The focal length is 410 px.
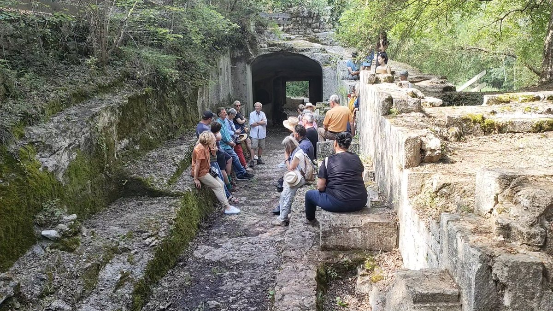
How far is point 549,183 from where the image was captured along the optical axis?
8.34ft

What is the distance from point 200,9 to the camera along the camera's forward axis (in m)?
10.7

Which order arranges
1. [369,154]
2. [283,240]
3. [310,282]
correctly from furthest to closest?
1. [369,154]
2. [283,240]
3. [310,282]

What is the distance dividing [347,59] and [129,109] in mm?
10809

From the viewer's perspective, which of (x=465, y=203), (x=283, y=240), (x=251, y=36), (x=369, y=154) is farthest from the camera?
(x=251, y=36)

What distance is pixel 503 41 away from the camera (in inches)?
658

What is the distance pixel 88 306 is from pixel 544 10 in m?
13.9

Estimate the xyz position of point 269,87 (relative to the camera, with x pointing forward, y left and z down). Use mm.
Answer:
(22594, 392, -3721)

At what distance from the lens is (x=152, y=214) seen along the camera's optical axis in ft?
19.4

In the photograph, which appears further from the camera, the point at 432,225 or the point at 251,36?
the point at 251,36

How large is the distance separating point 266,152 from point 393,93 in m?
8.00

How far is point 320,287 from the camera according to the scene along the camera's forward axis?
394 centimetres

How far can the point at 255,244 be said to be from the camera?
6027 mm

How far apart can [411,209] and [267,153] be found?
999cm

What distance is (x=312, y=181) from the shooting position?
278 inches

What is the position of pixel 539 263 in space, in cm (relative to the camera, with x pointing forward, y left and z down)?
(218, -139, 57)

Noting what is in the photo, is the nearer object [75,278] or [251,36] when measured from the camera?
[75,278]

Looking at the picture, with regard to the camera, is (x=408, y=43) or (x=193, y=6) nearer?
(x=193, y=6)

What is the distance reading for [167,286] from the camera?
16.4ft

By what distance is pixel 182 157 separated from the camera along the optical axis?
26.2ft

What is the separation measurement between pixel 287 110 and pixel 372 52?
50.2ft

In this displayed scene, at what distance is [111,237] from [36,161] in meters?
1.26

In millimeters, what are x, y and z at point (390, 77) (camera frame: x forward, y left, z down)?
(7949, -2204, -1514)
